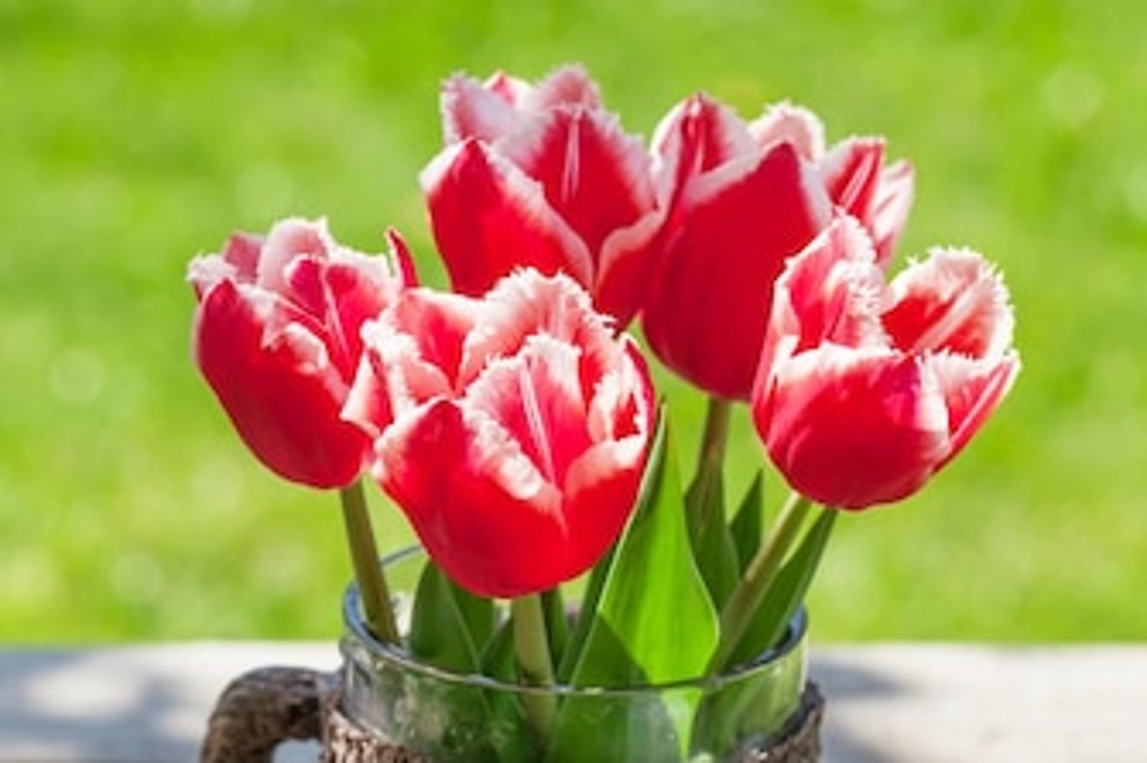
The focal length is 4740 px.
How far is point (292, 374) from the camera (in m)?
1.011
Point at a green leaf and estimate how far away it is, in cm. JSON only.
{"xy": [648, 597], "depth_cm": 103.8}
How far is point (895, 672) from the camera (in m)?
1.407
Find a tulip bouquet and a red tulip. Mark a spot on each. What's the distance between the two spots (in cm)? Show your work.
Tulip bouquet: at (580, 388), depth ≈ 98.7 cm
Red tulip: at (508, 429), depth ≈ 98.4 cm
Gap in the image plane ≈ 1.8 cm
Depth gap = 98.7 − 98.4 = 0.3 cm
Distance = √(gap in the image plane² + depth gap²) = √(1.8² + 0.3²) = 1.8 cm
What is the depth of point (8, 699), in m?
1.393
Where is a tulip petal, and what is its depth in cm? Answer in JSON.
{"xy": [730, 268], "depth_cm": 104.7}
